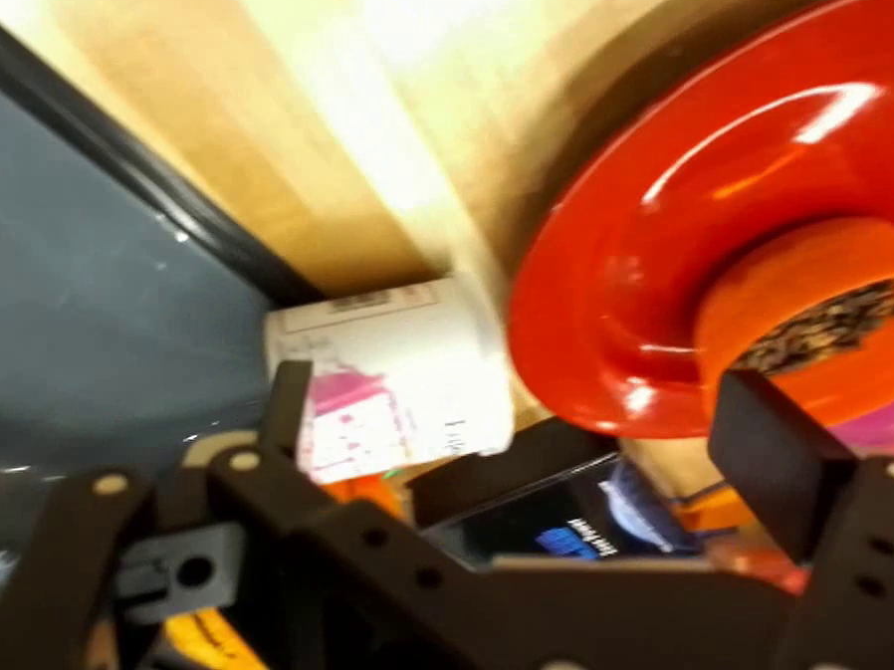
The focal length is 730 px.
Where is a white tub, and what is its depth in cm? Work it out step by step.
Position in the image: (405, 371)
Endpoints: (373, 292), (406, 467)
Apparent span = √((406 - 373)² + (467 - 292)²) = 178 px
Actual span ≈ 7.3 cm
Distance from the camera = focal length × actual span / apparent span = 730 × 7.3 / 178 = 29.9 cm
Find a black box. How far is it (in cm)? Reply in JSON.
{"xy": [550, 521], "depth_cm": 44.1}
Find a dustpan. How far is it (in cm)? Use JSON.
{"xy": [13, 251], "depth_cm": 28.8}
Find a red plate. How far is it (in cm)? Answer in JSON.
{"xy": [599, 251], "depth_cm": 31.9}
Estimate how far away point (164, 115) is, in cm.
25.5
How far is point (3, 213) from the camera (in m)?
0.275
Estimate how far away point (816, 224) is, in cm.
32.2
